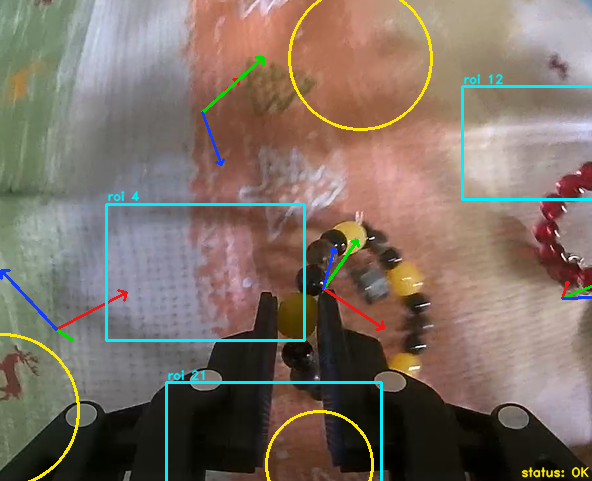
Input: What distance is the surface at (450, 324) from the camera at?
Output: 0.168m
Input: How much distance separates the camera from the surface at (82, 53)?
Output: 0.185m
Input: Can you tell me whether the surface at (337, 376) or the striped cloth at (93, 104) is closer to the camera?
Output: The surface at (337, 376)
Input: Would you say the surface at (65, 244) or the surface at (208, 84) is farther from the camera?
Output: The surface at (208, 84)
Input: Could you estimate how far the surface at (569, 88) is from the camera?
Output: 0.200m
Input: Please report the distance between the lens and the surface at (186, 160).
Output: 0.162m
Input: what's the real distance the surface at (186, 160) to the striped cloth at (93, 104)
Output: 0.068m
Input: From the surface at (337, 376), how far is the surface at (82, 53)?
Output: 0.211m
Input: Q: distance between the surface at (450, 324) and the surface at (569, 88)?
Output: 0.172m
